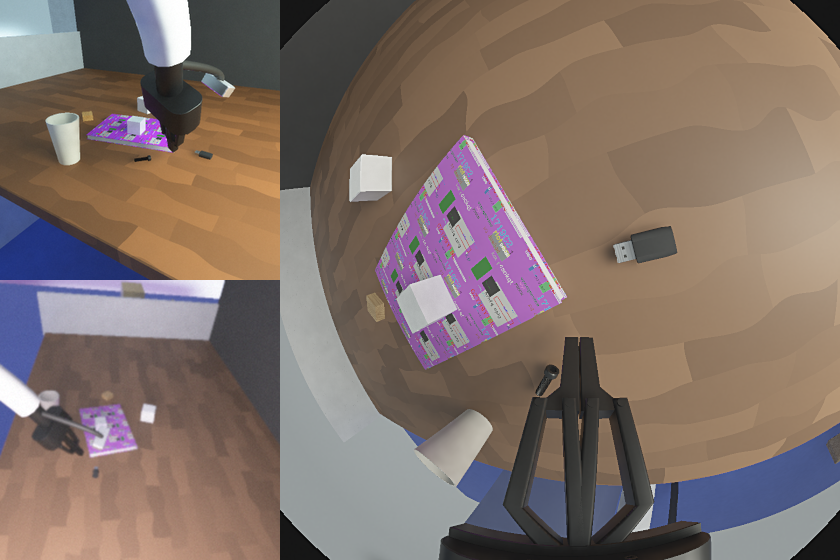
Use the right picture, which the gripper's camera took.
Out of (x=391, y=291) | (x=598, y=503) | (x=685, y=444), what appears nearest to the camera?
(x=685, y=444)

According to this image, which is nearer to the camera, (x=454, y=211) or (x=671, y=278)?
(x=671, y=278)

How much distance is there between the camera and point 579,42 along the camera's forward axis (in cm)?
10.7

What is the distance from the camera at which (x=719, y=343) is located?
13.1 centimetres

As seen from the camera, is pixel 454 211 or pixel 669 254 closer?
pixel 669 254

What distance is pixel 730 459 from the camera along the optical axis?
14.4cm

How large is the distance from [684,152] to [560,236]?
0.338ft

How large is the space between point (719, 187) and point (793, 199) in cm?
6.4

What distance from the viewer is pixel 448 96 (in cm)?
15.6

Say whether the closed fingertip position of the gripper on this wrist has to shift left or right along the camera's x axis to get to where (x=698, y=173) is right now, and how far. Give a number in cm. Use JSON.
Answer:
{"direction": "right", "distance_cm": 7.6}

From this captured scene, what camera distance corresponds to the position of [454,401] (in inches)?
10.47

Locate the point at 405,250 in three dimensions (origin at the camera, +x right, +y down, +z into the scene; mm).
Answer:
(-168, -32, 204)

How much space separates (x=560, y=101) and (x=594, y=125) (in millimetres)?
34

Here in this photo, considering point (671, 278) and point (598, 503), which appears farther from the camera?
point (598, 503)

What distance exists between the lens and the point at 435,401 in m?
0.292

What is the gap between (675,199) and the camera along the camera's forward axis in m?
0.122

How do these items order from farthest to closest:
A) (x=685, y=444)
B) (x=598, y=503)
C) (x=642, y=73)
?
(x=598, y=503) → (x=685, y=444) → (x=642, y=73)

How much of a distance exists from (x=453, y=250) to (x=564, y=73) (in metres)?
0.171

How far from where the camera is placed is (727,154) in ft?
0.331

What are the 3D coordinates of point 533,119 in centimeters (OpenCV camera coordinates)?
(-2.0, -12.0, 13.9)

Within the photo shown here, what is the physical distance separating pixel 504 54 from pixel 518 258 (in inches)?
7.67

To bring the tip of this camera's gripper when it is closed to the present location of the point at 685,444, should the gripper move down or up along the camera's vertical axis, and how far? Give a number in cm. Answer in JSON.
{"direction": "down", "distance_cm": 12.5}

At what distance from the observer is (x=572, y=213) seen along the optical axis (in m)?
0.148

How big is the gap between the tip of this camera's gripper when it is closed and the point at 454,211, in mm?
142

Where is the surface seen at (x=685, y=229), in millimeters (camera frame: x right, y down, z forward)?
(79, -32, 125)

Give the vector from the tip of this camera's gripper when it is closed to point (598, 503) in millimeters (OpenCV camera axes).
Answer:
(213, 1261, 696)

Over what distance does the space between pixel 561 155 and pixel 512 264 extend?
0.279 ft
